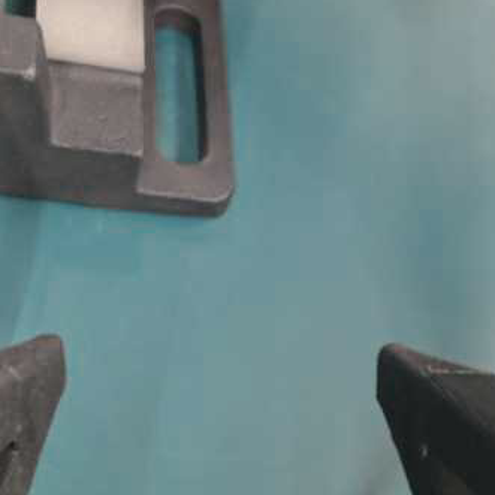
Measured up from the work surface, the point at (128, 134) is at 2.8 cm.
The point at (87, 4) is 3.0 cm above the work surface.
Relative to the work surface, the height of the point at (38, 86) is 4.8 cm.
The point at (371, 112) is 0.0 cm above the work surface.
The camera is 23.9 cm above the work surface.
